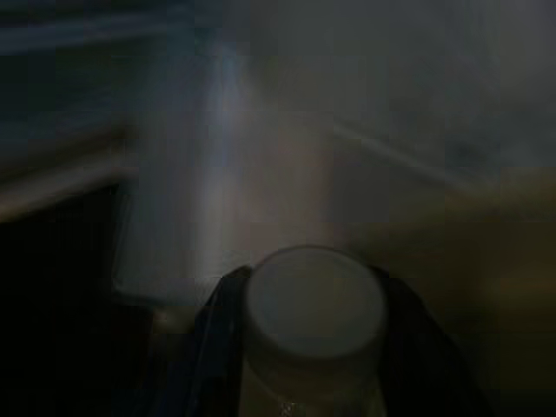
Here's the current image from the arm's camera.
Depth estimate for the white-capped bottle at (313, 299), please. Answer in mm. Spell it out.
eighty-three millimetres
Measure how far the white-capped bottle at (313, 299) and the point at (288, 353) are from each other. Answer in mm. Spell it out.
fourteen millimetres
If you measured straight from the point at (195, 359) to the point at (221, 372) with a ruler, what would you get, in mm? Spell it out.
six millimetres
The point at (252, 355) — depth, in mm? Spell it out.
eighty millimetres
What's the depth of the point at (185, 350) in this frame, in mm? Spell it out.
sixty-nine millimetres
